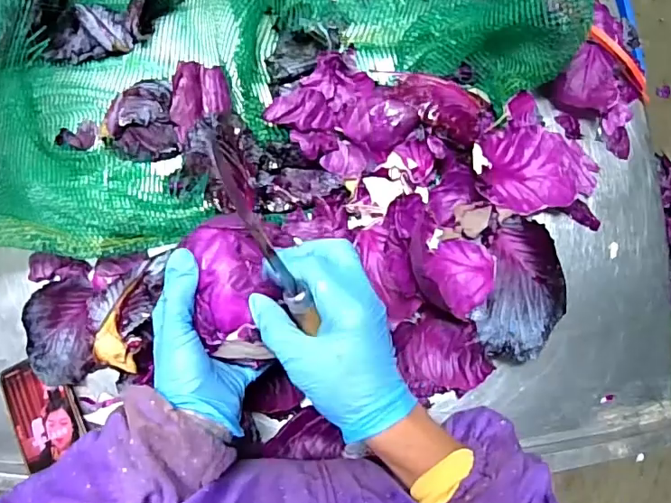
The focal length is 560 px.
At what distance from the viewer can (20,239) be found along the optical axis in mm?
471

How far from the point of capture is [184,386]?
1.151ft

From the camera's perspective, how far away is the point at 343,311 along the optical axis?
33.5cm

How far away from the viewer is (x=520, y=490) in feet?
1.036

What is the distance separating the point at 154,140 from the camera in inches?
21.36

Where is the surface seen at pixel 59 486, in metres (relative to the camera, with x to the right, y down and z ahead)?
(-0.187, 0.164, 0.326)

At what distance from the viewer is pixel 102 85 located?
1.818 feet

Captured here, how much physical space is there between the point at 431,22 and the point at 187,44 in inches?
10.13

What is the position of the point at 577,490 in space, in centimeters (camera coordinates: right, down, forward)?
(69.3, 65.8, 135.1)

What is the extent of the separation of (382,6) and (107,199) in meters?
0.352

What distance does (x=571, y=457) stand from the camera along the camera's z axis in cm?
50.3

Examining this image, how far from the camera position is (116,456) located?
12.45 inches

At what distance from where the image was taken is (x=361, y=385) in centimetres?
33.1

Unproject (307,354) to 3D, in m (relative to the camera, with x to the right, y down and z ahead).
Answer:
(-0.016, 0.063, 0.338)
